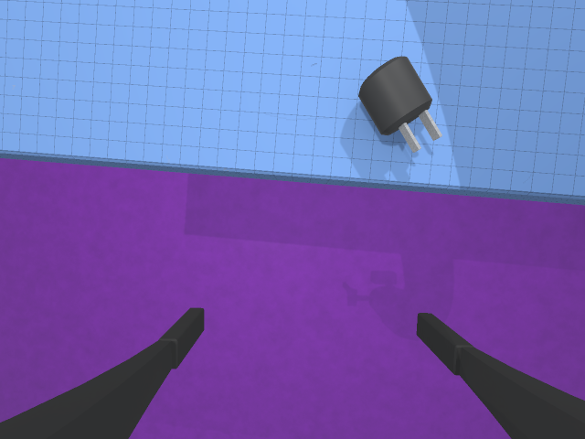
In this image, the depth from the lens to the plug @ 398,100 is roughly 0.116 m.
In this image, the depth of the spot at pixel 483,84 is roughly 0.139 m.
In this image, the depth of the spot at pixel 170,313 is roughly 1.049 m.
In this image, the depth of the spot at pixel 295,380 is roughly 1.033 m.
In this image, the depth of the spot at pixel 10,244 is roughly 1.072 m.
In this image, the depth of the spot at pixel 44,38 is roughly 0.149 m.
